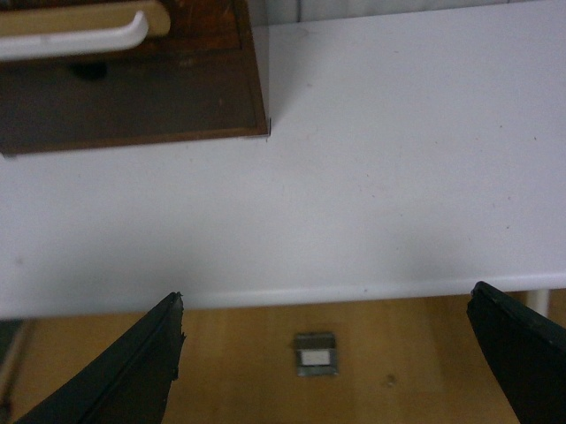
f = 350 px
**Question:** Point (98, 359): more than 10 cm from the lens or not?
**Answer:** nope

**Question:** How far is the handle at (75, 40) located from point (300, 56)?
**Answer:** Straight line: 31.3 cm.

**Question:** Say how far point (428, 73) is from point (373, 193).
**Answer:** Roughly 22.7 cm.

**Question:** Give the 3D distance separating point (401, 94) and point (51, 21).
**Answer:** Estimated: 38.3 cm.

